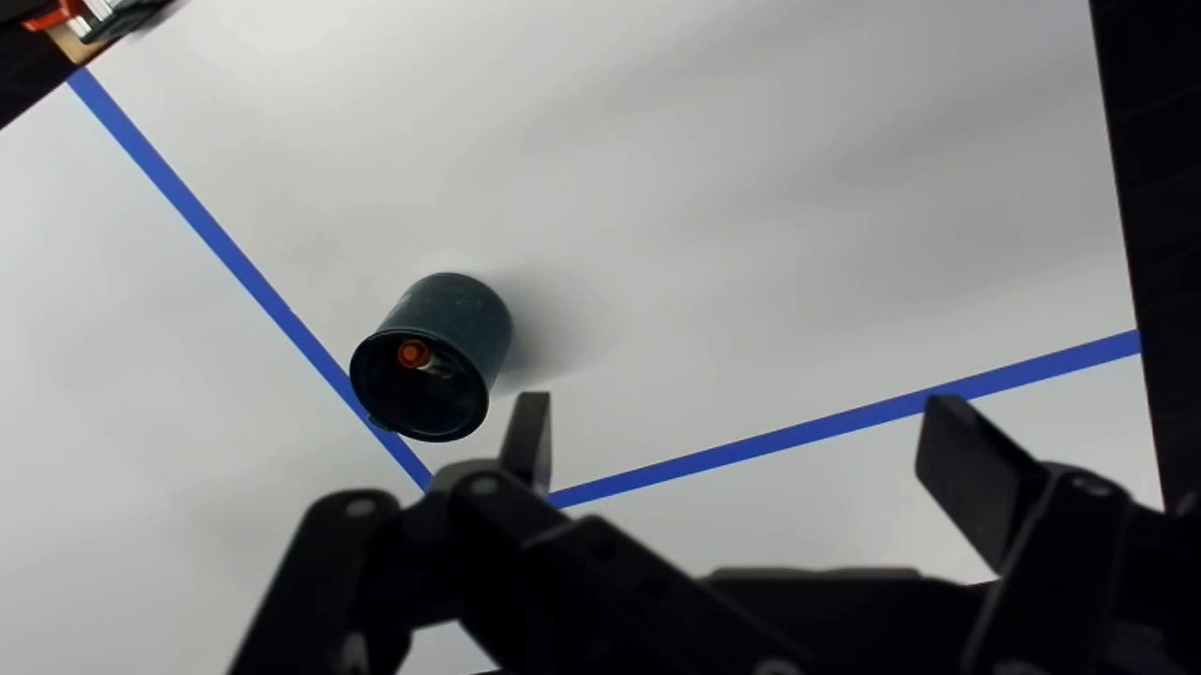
The longest measurement of the mug at <459, 314> is around 13.2 centimeters.
Along the camera's viewing axis, the mug at <459, 314> is 50.7 centimeters out.
The mug at <459, 314> is roughly 9.2 centimeters across.
